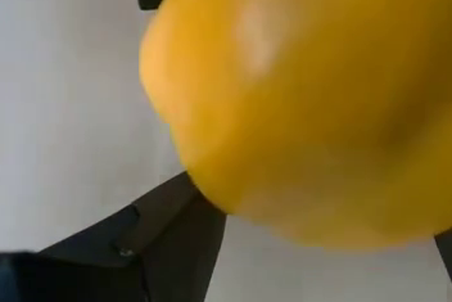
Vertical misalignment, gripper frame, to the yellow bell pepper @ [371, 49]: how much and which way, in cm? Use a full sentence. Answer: To line the gripper up with the yellow bell pepper @ [371, 49] in its own frame, it must move 4.1 centimetres up.
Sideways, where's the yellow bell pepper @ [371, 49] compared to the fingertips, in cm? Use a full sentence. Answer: Relative to the jaws, the side-to-side position of the yellow bell pepper @ [371, 49] is 0.2 centimetres to the right.
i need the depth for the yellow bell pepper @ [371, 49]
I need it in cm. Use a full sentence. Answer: The camera's distance to the yellow bell pepper @ [371, 49] comes out to 6.0 centimetres.
